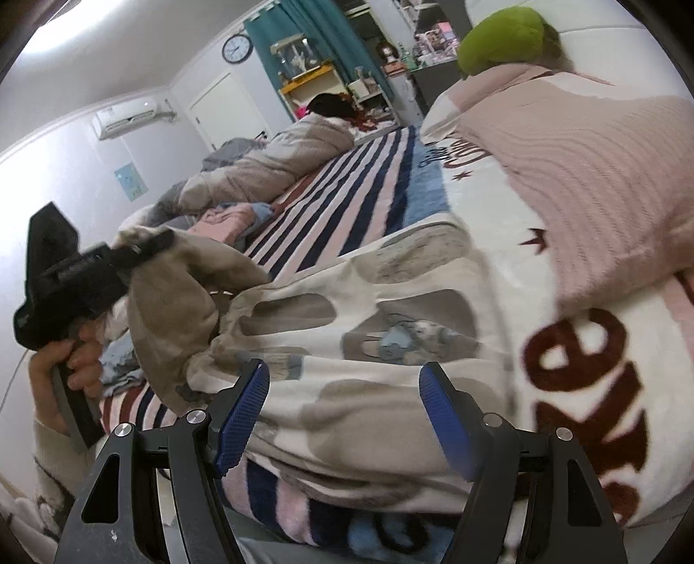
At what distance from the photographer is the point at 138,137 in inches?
81.54

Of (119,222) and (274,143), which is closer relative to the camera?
(274,143)

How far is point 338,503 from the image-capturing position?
0.375ft

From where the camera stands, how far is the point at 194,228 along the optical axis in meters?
0.750

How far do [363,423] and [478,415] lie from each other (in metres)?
0.074

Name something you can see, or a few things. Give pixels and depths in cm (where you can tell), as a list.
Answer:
- pink ribbed pillow (588, 181)
- pants (348, 329): 21.2 cm
- green cushion (501, 36)
- rumpled beige quilt (277, 163): 98.3 cm
- striped blanket (348, 189)

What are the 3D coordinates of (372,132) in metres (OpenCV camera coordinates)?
(0.192, -1.121, 1.790)

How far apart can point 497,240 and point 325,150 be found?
1.066 m

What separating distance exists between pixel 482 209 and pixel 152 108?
3.705 m

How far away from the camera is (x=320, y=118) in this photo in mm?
1084

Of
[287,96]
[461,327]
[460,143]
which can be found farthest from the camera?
[287,96]

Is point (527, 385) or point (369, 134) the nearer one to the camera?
point (527, 385)

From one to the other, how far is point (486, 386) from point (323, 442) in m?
0.093

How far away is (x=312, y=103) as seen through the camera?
5.895 feet

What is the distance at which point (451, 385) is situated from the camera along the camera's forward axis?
0.092 meters

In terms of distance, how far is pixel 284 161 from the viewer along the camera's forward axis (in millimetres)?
998

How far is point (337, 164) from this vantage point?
3.397ft

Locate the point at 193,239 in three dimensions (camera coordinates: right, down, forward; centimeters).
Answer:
(-15.7, -4.5, 24.4)
